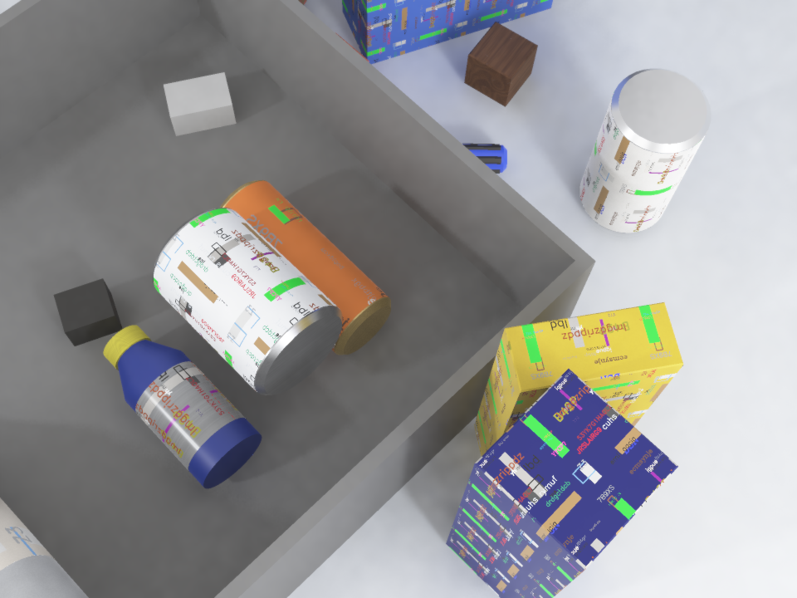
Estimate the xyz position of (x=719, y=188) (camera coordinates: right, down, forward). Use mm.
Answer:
(246, -85, 806)

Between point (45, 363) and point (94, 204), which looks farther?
point (94, 204)

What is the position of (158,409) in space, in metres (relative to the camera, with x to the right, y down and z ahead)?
(-0.154, 0.071, 0.675)

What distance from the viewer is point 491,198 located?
0.68m

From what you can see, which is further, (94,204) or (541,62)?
(541,62)

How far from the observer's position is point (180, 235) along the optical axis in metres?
0.67

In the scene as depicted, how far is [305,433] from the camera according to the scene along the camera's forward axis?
71.8cm

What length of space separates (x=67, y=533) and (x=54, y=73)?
1.093 ft

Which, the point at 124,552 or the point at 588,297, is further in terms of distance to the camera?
the point at 588,297

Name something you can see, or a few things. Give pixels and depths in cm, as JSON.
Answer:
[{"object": "can", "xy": [246, 300], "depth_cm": 64.4}, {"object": "cube", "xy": [500, 63], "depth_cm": 80.0}]

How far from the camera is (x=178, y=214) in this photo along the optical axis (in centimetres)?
78.2

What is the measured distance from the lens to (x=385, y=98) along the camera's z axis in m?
0.69

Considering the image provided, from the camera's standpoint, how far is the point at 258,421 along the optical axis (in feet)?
2.36

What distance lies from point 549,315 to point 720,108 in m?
0.29

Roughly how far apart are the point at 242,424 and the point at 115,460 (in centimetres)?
9.8

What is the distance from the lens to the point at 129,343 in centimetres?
69.9

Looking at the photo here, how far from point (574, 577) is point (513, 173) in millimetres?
377

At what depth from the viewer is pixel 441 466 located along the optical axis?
0.71 metres
